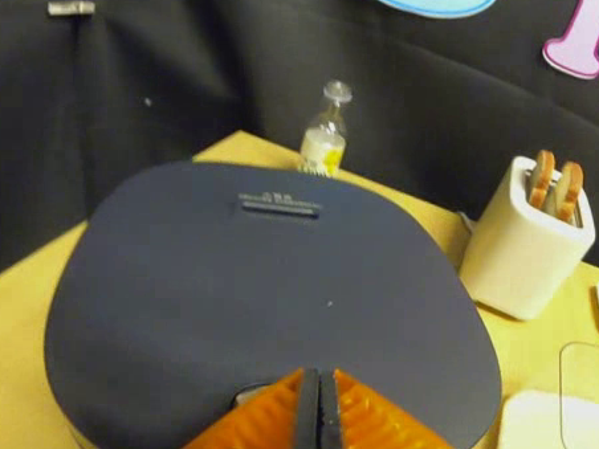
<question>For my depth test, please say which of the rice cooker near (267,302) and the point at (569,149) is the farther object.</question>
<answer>point at (569,149)</answer>
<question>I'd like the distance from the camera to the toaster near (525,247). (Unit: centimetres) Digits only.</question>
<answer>45.0</answer>
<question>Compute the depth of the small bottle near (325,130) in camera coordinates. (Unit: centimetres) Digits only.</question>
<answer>59.9</answer>
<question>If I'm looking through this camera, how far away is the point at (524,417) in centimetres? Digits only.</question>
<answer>35.7</answer>
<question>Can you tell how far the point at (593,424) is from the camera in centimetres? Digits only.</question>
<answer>34.8</answer>
